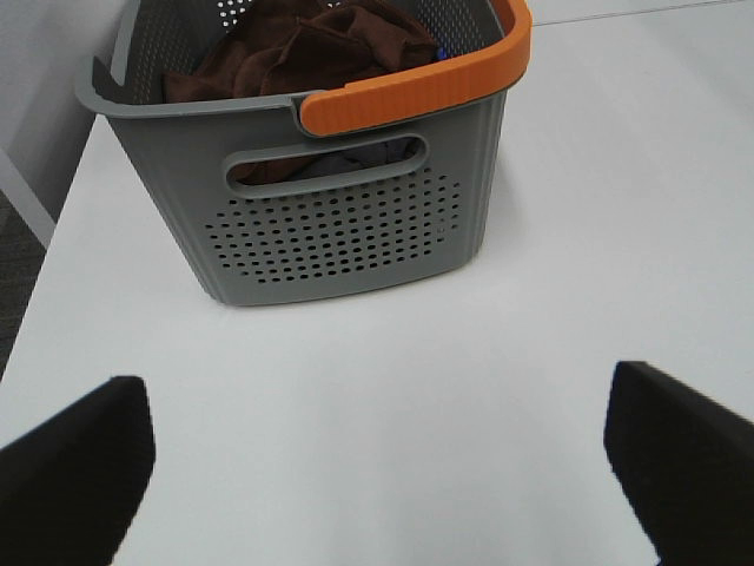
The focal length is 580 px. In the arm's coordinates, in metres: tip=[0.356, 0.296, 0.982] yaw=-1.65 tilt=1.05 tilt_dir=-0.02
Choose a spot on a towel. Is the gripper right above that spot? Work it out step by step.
Towel: at (311, 53)
Going straight down, the gripper lands: below the image
Offset right in the image ≈ -0.063 m
Offset up in the image ≈ 0.379 m
Image right, in the arm's axes = (cos(yaw), sin(yaw)) = (cos(-1.65), sin(-1.65)) = (-0.079, -0.997)
Image up, in the arm's axes = (-sin(yaw), cos(yaw)) = (0.997, -0.079)
Move = offset right × image right + offset up × image up = -0.063 × (-0.079, -0.997) + 0.379 × (0.997, -0.079) = (0.383, 0.033) m
Target = tip + move = (0.356, 0.296) + (0.383, 0.033) = (0.739, 0.329) m
Distance to move = √(0.383² + 0.033²) = 0.384 m
Lined up (within 0.02 m)? 0.384 ≥ 0.02, so no
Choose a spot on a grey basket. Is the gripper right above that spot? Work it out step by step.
Grey basket: at (342, 249)
Going straight down, the gripper lands: below the image
Offset right in the image ≈ -0.037 m
Offset up in the image ≈ 0.208 m
Image right, in the arm's axes = (cos(yaw), sin(yaw)) = (cos(-1.65), sin(-1.65)) = (-0.079, -0.997)
Image up, in the arm's axes = (-sin(yaw), cos(yaw)) = (0.997, -0.079)
Move = offset right × image right + offset up × image up = -0.037 × (-0.079, -0.997) + 0.208 × (0.997, -0.079) = (0.210, 0.020) m
Target = tip + move = (0.356, 0.296) + (0.210, 0.020) = (0.566, 0.316) m
Distance to move = √(0.210² + 0.020²) = 0.211 m
Lined up (within 0.02 m)? 0.211 ≥ 0.02, so no
